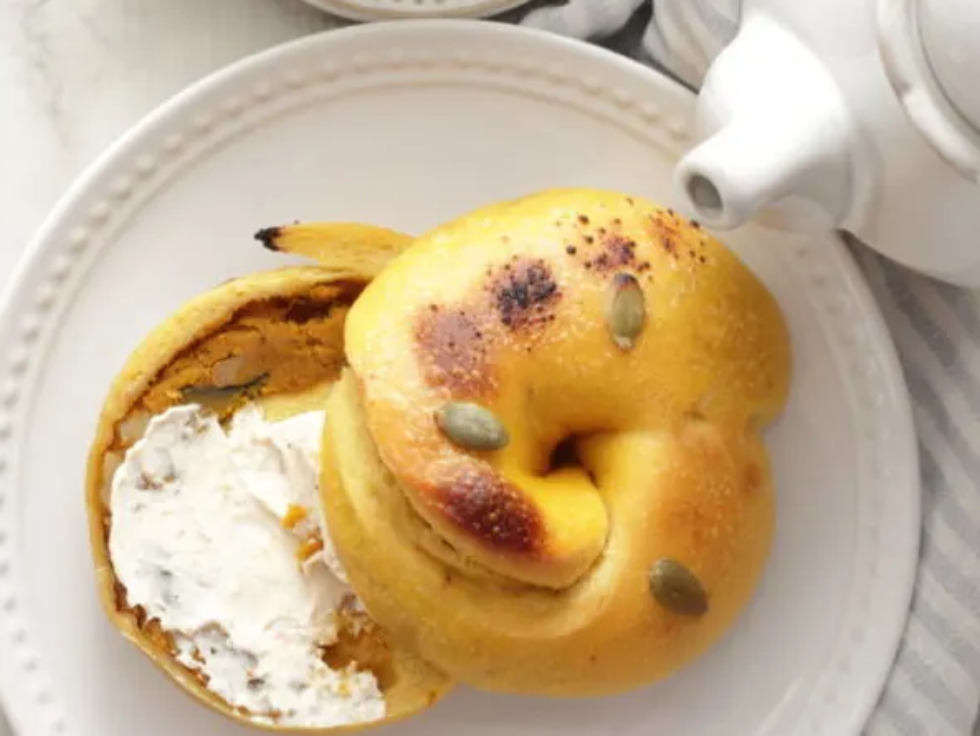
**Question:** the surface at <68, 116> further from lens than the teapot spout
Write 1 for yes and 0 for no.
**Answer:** 1

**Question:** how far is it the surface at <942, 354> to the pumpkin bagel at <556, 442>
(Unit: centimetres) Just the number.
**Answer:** 9.6

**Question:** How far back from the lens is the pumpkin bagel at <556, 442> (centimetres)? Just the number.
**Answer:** 55.0

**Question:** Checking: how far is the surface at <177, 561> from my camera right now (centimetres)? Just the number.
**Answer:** 56.1

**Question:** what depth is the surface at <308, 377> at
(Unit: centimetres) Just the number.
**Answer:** 56.8

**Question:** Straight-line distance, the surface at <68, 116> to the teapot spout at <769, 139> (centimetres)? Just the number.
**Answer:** 18.7

